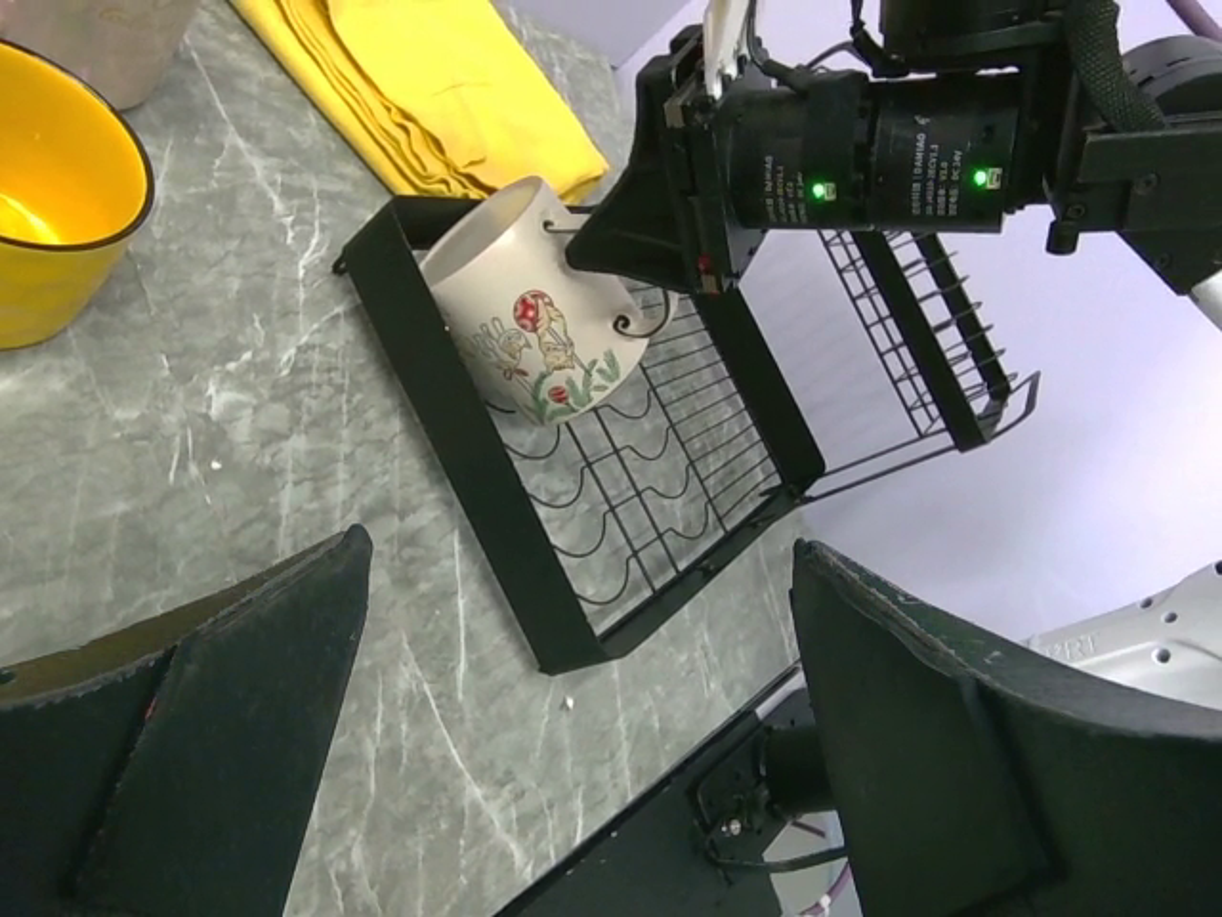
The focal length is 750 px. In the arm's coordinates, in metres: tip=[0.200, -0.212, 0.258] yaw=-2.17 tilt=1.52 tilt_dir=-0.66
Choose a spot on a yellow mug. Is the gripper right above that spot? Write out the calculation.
Yellow mug: at (73, 163)
Spot straight below the gripper: (133, 754)
Gap right in the picture ~ -0.115 m
Gap up in the picture ~ 0.202 m
Picture right, in the arm's axes = (cos(yaw), sin(yaw)) = (cos(-2.17), sin(-2.17)) = (-0.564, -0.826)
Picture up, in the arm's axes = (-sin(yaw), cos(yaw)) = (0.826, -0.564)
Move = gap right * picture right + gap up * picture up = -0.115 * (-0.564, -0.826) + 0.202 * (0.826, -0.564) = (0.232, -0.019) m
Goal = tip + move = (0.200, -0.212) + (0.232, -0.019) = (0.432, -0.231) m
Distance to move = sqrt(0.232**2 + (-0.019)**2) = 0.233 m
Lined up (within 0.02 m)? 0.233 >= 0.02, so no
